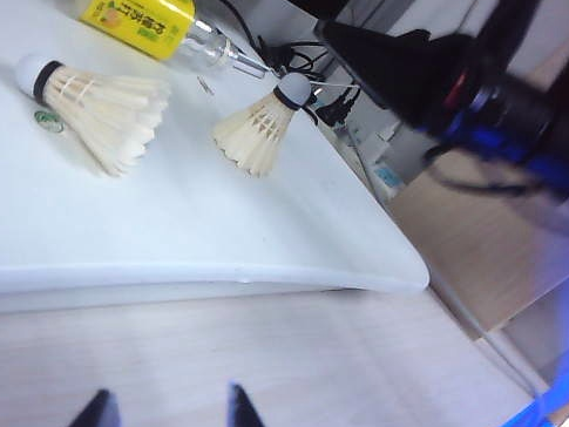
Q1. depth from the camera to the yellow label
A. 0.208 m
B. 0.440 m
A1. B. 0.440 m

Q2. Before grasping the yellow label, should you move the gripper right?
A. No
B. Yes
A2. A. No

